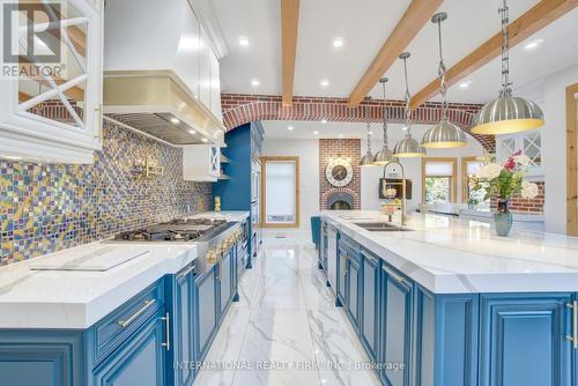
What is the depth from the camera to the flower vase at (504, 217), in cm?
190.0
